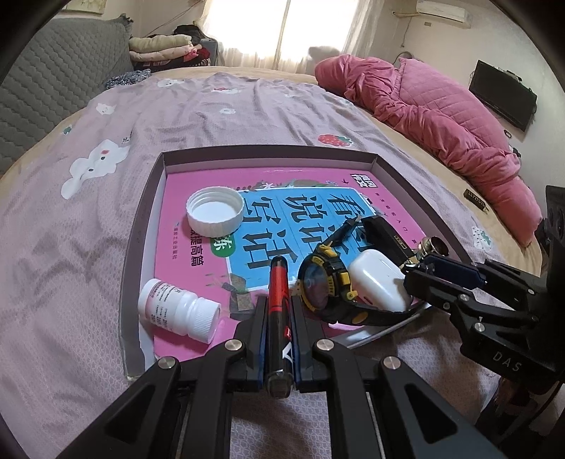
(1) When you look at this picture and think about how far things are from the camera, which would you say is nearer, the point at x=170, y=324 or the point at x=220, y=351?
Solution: the point at x=220, y=351
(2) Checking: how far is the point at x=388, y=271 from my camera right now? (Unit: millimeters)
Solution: 151 millimeters
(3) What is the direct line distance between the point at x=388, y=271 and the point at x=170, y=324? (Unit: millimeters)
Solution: 154 millimeters
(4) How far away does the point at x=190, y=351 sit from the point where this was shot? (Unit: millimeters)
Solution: 111 millimeters
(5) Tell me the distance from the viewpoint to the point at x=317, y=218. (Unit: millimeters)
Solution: 208 millimeters
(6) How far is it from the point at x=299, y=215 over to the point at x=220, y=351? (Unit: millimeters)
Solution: 154 millimeters
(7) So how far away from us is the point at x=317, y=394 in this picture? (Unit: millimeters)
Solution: 117 millimeters
